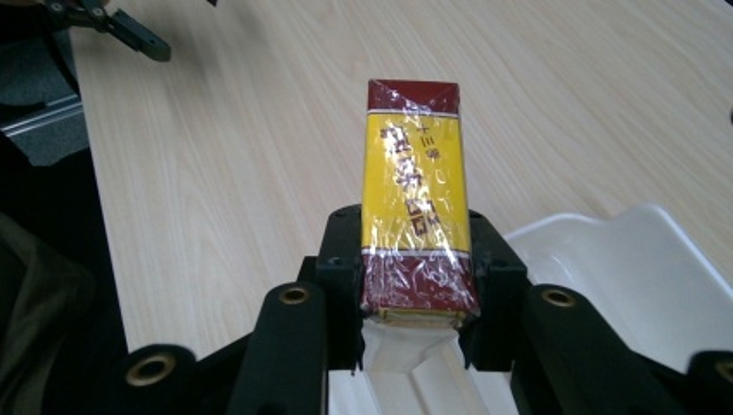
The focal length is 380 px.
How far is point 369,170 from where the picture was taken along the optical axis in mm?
83

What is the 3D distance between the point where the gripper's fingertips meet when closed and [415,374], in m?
0.164

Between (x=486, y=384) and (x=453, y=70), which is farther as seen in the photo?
(x=453, y=70)

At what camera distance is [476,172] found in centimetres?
29.8

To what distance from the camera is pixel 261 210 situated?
296 mm

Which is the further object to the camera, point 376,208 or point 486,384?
point 486,384

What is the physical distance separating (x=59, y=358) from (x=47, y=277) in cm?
7.7

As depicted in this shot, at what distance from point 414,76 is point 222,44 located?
0.195m

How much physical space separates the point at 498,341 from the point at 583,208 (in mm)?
247

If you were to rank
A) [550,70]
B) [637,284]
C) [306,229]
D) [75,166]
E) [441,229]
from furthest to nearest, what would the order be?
[75,166]
[550,70]
[306,229]
[637,284]
[441,229]

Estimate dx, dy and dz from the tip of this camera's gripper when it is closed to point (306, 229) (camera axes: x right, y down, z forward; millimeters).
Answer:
(-54, 10, 175)

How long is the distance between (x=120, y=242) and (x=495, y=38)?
0.371m

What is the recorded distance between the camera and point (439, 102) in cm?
8.9

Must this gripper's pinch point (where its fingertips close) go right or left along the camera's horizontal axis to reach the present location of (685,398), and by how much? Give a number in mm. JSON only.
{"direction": "right", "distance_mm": 40}

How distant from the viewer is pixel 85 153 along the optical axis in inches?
17.46

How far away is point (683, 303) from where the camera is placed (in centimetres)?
19.3

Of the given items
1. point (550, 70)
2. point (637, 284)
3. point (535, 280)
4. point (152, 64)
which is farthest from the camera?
point (152, 64)

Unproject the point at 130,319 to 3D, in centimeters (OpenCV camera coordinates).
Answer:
(-16.8, 8.0, 26.6)

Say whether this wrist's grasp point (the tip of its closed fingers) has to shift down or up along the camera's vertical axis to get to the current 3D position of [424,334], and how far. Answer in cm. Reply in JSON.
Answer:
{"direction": "down", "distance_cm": 2.2}

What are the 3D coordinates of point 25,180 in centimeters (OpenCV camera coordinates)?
(-38.1, -3.0, 41.7)

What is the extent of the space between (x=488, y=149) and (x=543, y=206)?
62 millimetres

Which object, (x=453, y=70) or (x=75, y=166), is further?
(x=75, y=166)

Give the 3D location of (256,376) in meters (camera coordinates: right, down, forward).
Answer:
(-0.015, 0.023, 0.052)

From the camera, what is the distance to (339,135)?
320mm

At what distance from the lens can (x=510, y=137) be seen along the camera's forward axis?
310 millimetres

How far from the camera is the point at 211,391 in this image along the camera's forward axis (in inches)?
2.40

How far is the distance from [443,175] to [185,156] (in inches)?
11.64
